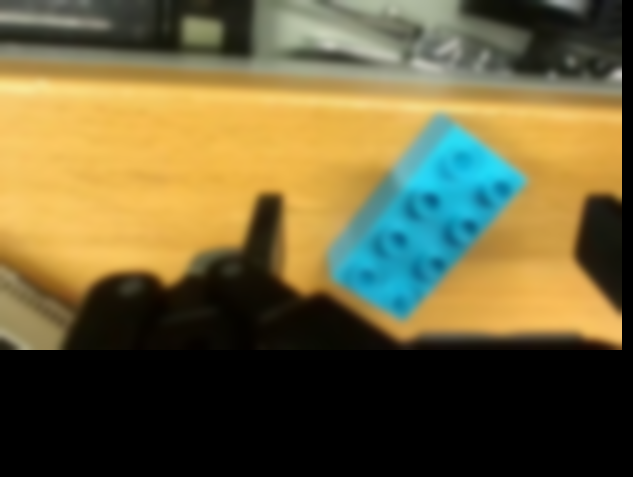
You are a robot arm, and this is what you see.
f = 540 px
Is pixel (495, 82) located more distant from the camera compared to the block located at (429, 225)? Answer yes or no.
Yes
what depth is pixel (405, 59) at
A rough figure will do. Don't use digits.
Thirteen inches
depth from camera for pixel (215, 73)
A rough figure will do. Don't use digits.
Eight inches
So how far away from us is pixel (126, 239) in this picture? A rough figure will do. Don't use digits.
Eight inches
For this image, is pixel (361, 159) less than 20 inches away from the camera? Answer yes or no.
Yes
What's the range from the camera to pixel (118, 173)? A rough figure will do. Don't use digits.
Eight inches
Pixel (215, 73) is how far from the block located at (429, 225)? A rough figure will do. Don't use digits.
Four inches
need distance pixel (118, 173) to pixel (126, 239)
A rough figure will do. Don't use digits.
One inch
